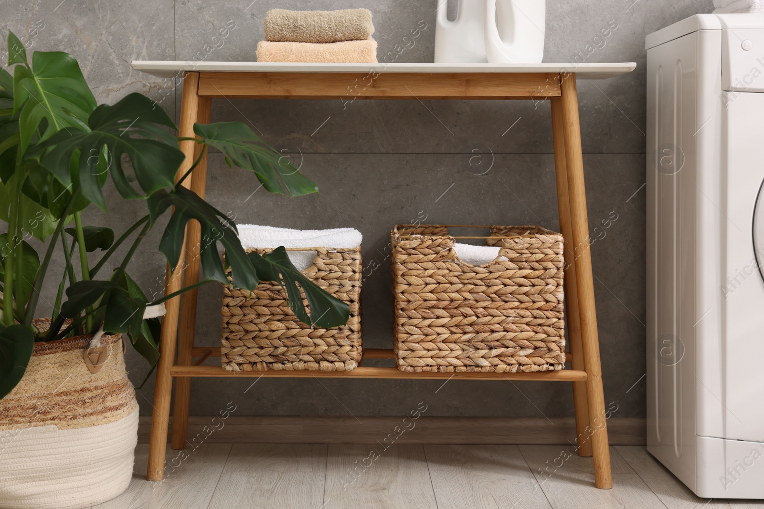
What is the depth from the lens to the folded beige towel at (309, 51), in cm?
122.8
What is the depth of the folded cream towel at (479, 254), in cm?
116.6
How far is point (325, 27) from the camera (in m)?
1.247
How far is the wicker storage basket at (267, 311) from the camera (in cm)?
116.4
